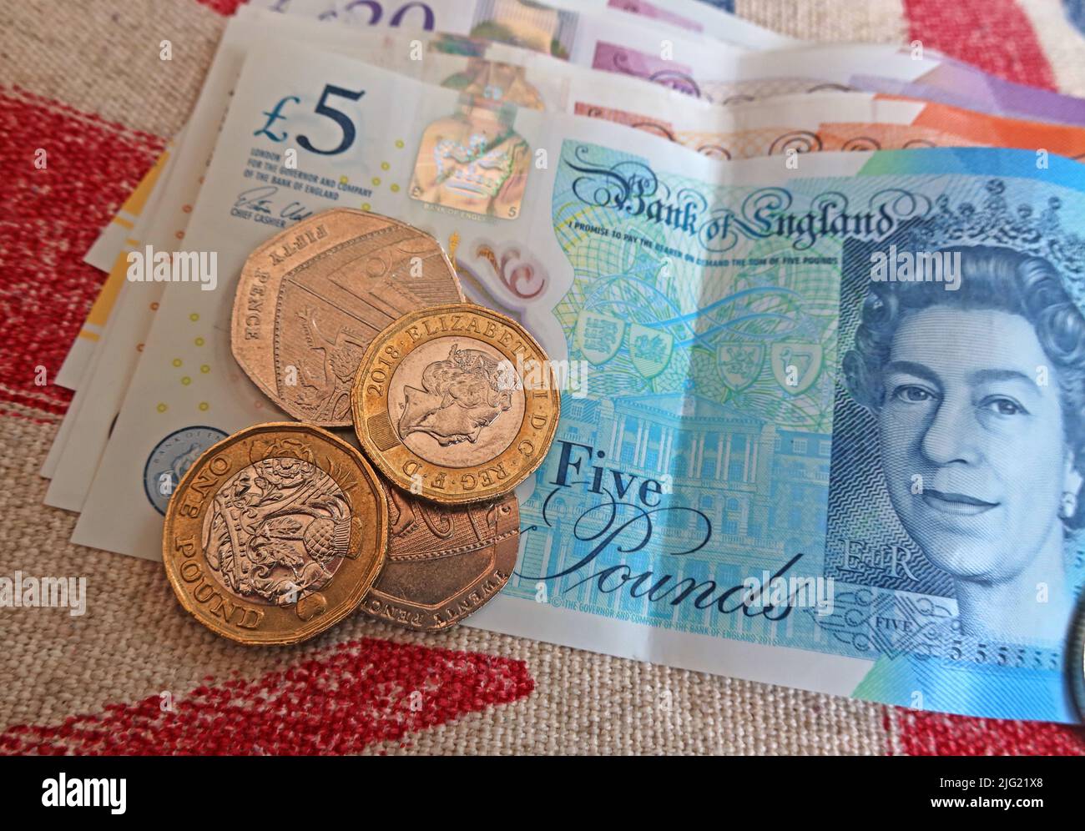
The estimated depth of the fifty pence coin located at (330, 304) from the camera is 12 cm.
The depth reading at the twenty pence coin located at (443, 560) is 11 cm.
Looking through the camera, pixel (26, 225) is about 12 cm away.
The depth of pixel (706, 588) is 12 cm.
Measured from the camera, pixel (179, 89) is 13 cm away.
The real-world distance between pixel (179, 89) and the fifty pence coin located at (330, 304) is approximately 4 cm.
